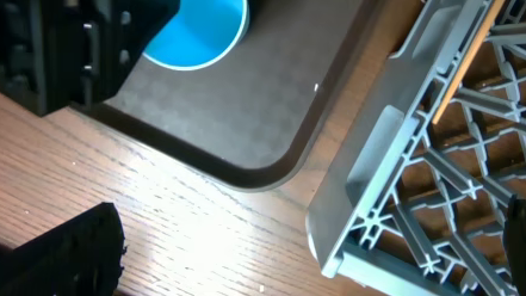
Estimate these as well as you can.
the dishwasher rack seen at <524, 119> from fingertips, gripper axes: right 170 mm, down 73 mm and forward 195 mm
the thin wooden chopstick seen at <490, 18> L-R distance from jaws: right 107 mm
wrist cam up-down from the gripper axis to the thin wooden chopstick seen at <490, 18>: up 18 mm
